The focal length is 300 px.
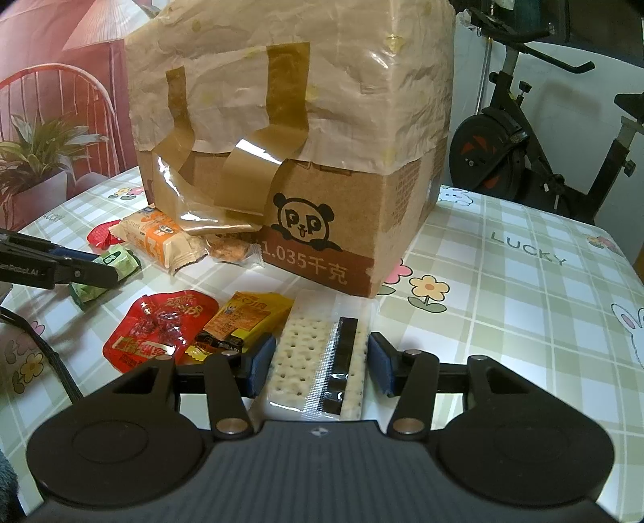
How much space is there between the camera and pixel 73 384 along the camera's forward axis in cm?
13.6

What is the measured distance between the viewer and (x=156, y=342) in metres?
0.16

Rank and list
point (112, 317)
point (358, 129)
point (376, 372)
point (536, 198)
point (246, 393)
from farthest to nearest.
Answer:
point (536, 198) > point (112, 317) > point (358, 129) > point (376, 372) > point (246, 393)

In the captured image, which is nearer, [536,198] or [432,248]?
[432,248]

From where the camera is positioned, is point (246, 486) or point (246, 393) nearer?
point (246, 486)

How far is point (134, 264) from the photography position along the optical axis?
8.91 inches

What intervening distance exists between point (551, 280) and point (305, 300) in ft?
0.74

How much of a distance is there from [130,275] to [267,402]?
0.654 feet

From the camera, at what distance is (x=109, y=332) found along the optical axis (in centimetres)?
17.9

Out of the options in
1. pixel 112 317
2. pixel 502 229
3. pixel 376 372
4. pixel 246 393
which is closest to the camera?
pixel 246 393

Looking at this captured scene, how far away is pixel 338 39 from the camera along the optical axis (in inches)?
4.69

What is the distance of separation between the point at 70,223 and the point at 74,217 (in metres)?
0.02

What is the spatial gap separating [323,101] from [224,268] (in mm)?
155

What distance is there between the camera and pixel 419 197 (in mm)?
231

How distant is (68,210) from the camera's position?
386mm

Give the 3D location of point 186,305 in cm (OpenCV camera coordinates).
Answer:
(-9.1, 2.7, 19.0)

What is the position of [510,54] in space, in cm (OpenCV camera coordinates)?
(75.7, -83.8, 78.3)

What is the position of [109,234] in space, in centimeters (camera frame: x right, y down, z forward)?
(-23.3, -3.5, 27.5)

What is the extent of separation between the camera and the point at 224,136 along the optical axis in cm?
19.1

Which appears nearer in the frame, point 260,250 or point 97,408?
point 97,408

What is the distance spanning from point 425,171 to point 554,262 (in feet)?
0.56

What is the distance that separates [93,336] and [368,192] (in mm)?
216

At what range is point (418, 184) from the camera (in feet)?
0.70
